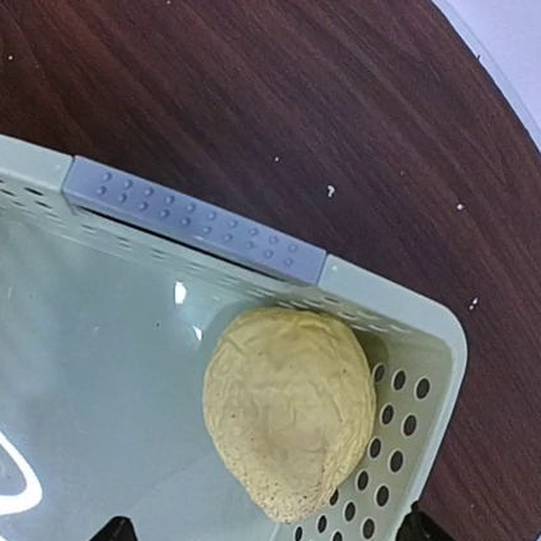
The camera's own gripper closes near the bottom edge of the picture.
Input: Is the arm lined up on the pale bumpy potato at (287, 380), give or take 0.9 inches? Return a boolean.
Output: true
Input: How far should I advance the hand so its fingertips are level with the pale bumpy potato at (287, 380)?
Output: around 2.4 inches
